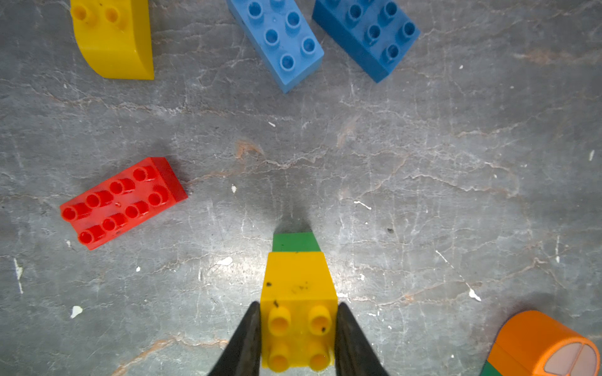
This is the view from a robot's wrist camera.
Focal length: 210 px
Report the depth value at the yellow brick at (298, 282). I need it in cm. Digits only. 9.3
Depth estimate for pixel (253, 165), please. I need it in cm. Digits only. 15.6
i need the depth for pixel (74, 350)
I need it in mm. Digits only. 163
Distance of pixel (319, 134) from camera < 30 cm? yes
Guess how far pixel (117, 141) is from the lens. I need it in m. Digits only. 0.145
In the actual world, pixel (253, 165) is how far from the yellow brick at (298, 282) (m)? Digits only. 0.090
